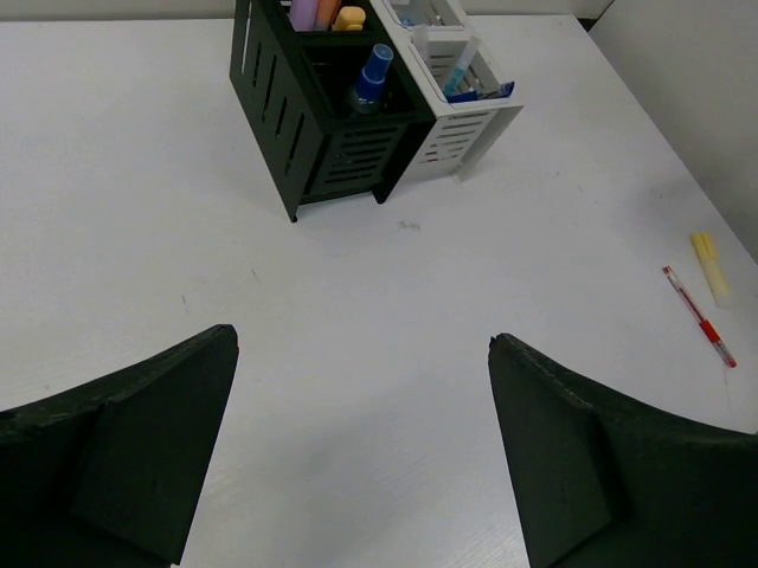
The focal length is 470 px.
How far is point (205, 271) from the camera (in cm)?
40.3
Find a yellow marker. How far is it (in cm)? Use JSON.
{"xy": [704, 245], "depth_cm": 66.6}
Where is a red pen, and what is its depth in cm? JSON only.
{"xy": [708, 330], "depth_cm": 60.2}
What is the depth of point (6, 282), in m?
0.345
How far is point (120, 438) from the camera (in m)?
0.085
